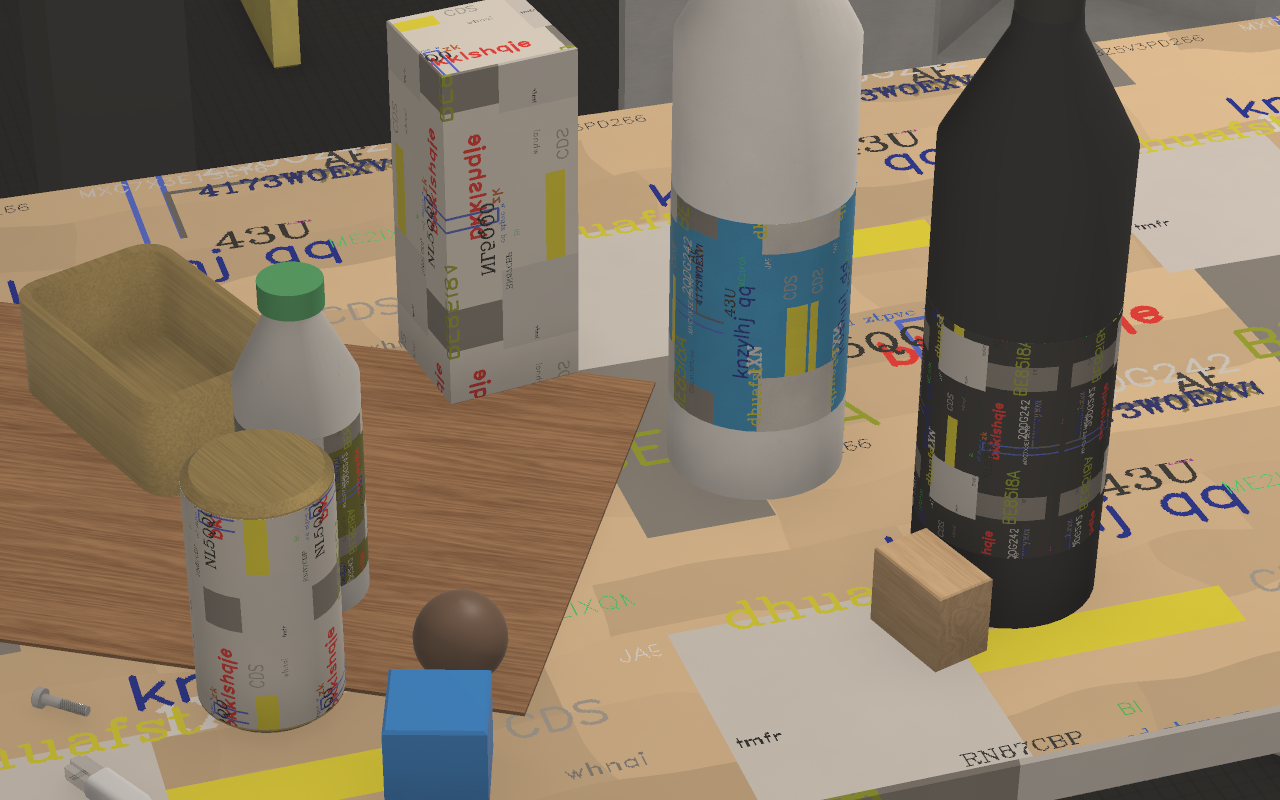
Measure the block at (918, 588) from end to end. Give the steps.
Real size ~ 6.6 cm
Opposite edges: (874, 552), (986, 644)
Size in the image = sqrt((986 - 874)**2 + (644 - 552)**2) = 145 px
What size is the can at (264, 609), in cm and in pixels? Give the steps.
Real size ~ 13.4 cm
Opposite edges: (254, 429), (271, 732)
Size in the image = sqrt((271 - 254)**2 + (732 - 429)**2) = 303 px
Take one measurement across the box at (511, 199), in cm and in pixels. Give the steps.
Real size ~ 9.7 cm
Opposite edges: (394, 204), (577, 197)
Size in the image = sqrt((577 - 394)**2 + (204 - 197)**2) = 183 px
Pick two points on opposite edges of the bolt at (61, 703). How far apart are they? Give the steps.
Real size ~ 2.8 cm
Opposite edges: (32, 694), (88, 713)
Size in the image = sqrt((88 - 32)**2 + (713 - 694)**2) = 59 px
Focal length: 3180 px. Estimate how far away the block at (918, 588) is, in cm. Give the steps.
Depth = focal length * real size / size in the image = 3180 * 6.6 / 145 = 144.7 cm
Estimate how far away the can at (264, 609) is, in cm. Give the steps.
Depth = focal length * real size / size in the image = 3180 * 13.4 / 303 = 140.6 cm
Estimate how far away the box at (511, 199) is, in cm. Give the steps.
Depth = focal length * real size / size in the image = 3180 * 9.7 / 183 = 168.6 cm
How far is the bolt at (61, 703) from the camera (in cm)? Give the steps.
Depth = focal length * real size / size in the image = 3180 * 2.8 / 59 = 150.9 cm
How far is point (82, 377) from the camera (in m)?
1.572
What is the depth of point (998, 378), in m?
1.401
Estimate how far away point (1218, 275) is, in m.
1.745
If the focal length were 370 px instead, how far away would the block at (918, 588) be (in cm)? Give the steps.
Depth = focal length * real size / size in the image = 370 * 6.6 / 145 = 16.8 cm
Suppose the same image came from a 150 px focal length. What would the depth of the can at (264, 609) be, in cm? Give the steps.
Depth = focal length * real size / size in the image = 150 * 13.4 / 303 = 6.6 cm
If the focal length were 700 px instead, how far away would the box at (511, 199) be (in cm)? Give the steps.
Depth = focal length * real size / size in the image = 700 * 9.7 / 183 = 37.1 cm
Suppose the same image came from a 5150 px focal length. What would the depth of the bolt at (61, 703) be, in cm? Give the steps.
Depth = focal length * real size / size in the image = 5150 * 2.8 / 59 = 244.4 cm
